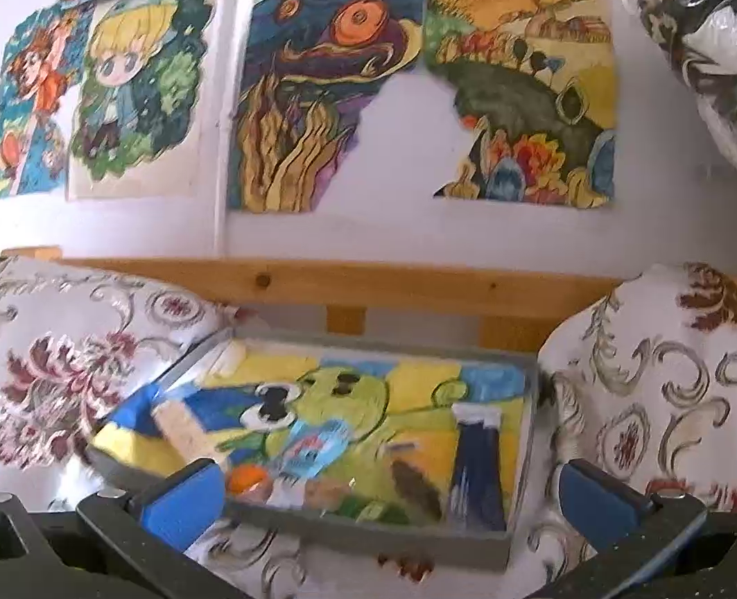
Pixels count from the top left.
(1) Range to the dark blue sachet at (476, 464)?
Solution: 37.7 cm
(2) Find the depth of the grey tray at (379, 530).
Solution: 30.2 cm
(3) Tell me which of the small orange snack at (245, 478) and the pale wafer bar at (185, 426) is more distant from the lens.
Solution: the pale wafer bar
(4) Please report the distance between the lens and the spot at pixel (284, 66).
Solution: 69.1 cm
(5) does the light blue packet at (313, 450) exceed 90 cm in distance from the camera
Return a boolean.
Solution: false
(6) I'm wondering how far the light blue packet at (313, 450) is from the spot at pixel (284, 66).
Solution: 55.0 cm
